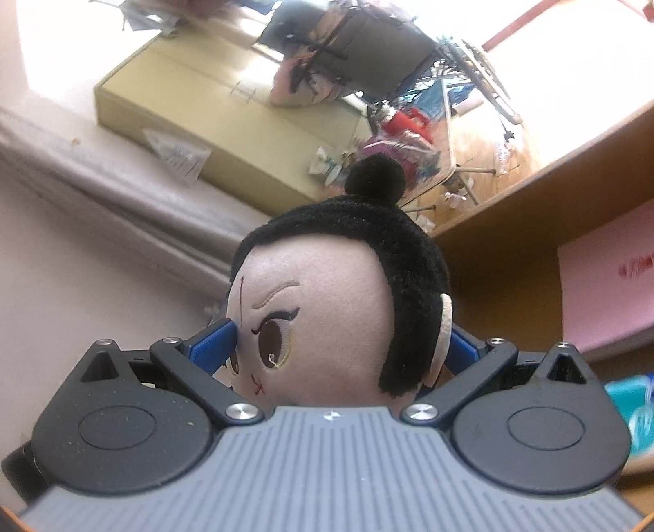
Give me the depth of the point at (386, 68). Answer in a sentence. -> The z-distance from the camera to the point at (386, 68) is 105.1cm.
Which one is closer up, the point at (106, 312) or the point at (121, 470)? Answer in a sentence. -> When the point at (106, 312) and the point at (121, 470) are compared by distance to the camera, the closer is the point at (121, 470).
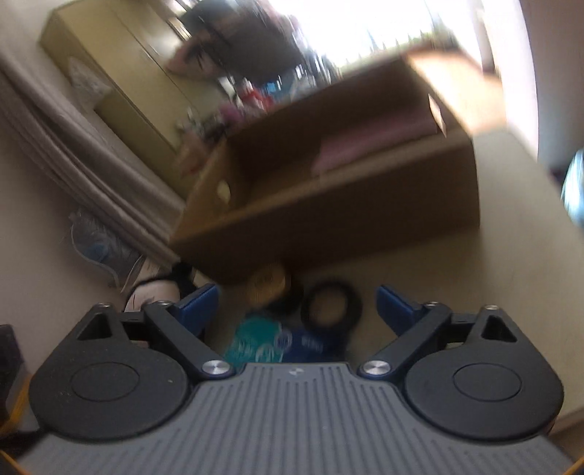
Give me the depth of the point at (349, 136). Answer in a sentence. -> The z-distance from the camera to the point at (349, 136) is 41.2cm.
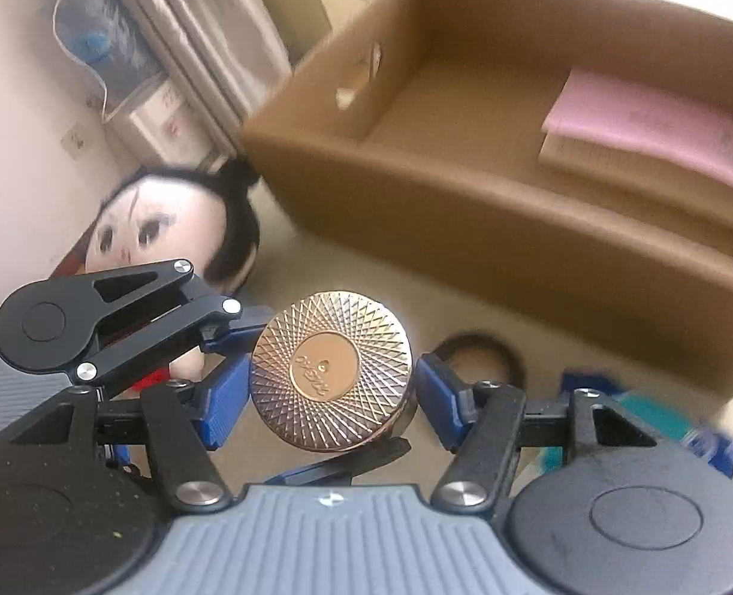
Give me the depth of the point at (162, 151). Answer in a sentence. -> The z-distance from the camera to the point at (162, 151) is 126.8cm.
